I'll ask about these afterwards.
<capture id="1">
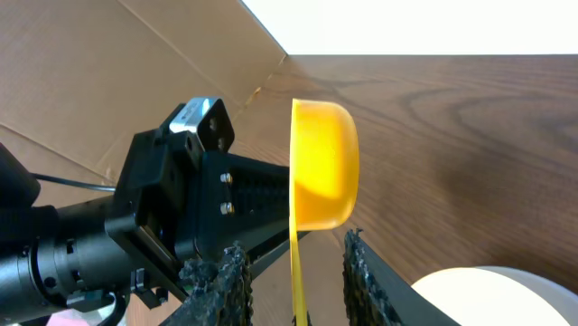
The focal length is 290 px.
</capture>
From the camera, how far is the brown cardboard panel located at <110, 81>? I'd estimate 72.6 centimeters.
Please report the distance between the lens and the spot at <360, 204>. The spot at <360, 204> sits about 42.1 centimeters away.
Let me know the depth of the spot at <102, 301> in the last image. Around 14.2 centimeters.
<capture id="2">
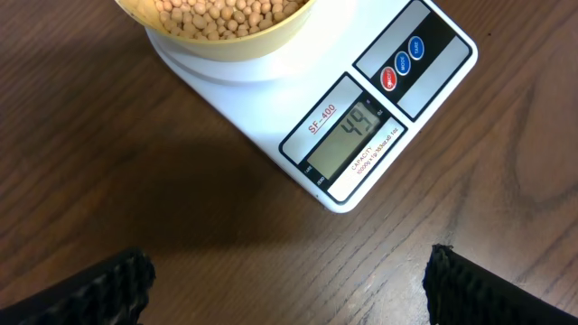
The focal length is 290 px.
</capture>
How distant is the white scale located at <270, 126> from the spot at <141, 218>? Roughly 10.0 centimeters.
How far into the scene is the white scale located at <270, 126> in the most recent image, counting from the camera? Roughly 17.8 centimeters from the viewpoint.
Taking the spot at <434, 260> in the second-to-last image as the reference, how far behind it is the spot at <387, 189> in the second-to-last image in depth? It's 8.9 centimeters deeper.
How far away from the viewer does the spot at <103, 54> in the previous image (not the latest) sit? Depth: 70.3 centimeters.
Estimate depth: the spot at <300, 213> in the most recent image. Looks like 18.6 centimeters.
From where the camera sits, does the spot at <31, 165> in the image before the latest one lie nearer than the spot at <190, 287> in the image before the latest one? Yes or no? no
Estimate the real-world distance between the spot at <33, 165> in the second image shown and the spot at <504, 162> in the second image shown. That's roughly 31.3 centimeters.
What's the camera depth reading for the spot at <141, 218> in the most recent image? That's 18.5 centimeters.
